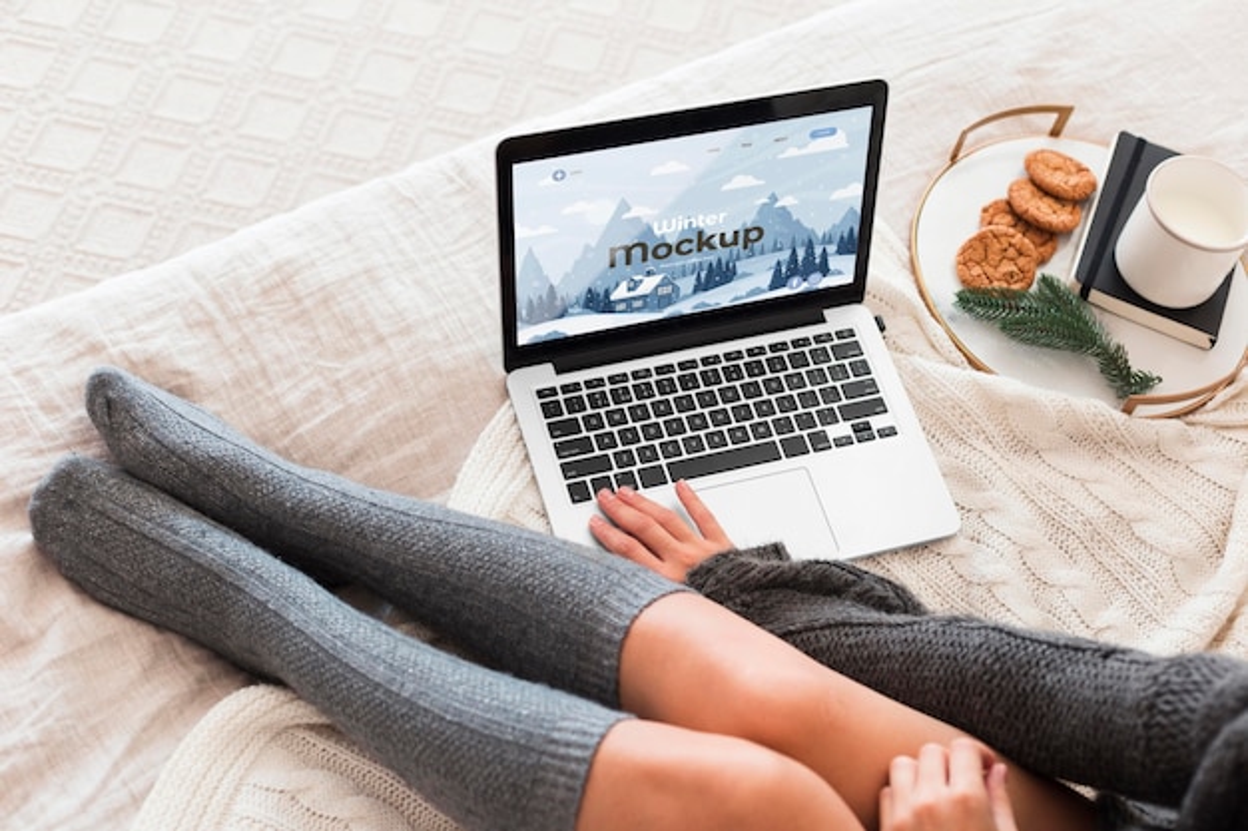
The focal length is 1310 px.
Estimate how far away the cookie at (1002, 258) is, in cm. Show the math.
Edges: (955, 258), (1040, 258)
Real size ≈ 7.1 cm
Apparent size = 1040 - 955 = 85 px
Distance from the camera = focal length * real size / apparent size = 1310 * 7.1 / 85 = 109.4 cm
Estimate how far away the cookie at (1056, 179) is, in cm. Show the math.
Edges: (1025, 158), (1095, 191)
Real size ≈ 6.7 cm
Apparent size = sqrt((1095 - 1025)^2 + (191 - 158)^2) = 77 px
Distance from the camera = focal length * real size / apparent size = 1310 * 6.7 / 77 = 114.0 cm
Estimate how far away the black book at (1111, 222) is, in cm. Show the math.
Edges: (1179, 154), (1124, 318)
Real size ≈ 14.4 cm
Apparent size = sqrt((1179 - 1124)^2 + (318 - 154)^2) = 173 px
Distance from the camera = focal length * real size / apparent size = 1310 * 14.4 / 173 = 109.0 cm
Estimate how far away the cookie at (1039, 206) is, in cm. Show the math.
Edges: (1006, 190), (1078, 225)
Real size ≈ 6.9 cm
Apparent size = sqrt((1078 - 1006)^2 + (225 - 190)^2) = 80 px
Distance from the camera = focal length * real size / apparent size = 1310 * 6.9 / 80 = 113.0 cm
